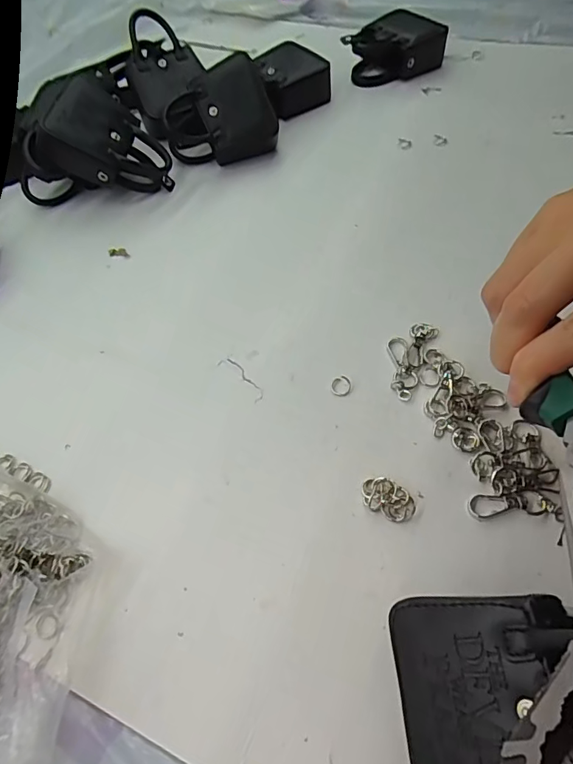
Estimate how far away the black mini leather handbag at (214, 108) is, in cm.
42.3
